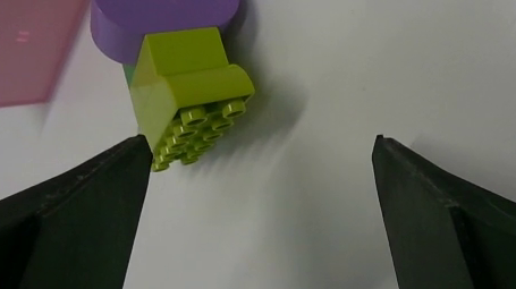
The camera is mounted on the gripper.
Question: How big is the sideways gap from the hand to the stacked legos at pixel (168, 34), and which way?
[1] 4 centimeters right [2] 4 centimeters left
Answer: 2

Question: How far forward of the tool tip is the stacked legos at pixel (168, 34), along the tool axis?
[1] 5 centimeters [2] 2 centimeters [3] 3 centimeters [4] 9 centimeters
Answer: 1

